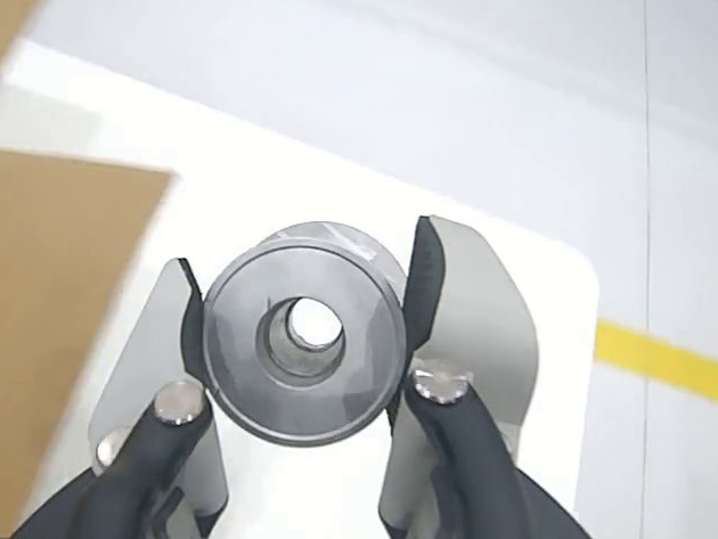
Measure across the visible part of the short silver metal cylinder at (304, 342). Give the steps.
Real span ≈ 4.2 cm
Edge pixels: (299, 224), (310, 445)
Apparent span = sqrt((310 - 299)^2 + (445 - 224)^2) = 221 px
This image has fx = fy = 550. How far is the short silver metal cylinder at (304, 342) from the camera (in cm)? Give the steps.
Distance from the camera = focal length * real span / apparent span = 550 * 4.2 / 221 = 10.5 cm
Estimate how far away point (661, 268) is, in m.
1.21
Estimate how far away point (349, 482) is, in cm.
38.2
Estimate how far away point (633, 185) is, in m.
1.31
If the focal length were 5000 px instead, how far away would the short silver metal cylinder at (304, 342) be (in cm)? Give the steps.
Distance from the camera = focal length * real span / apparent span = 5000 * 4.2 / 221 = 95.0 cm
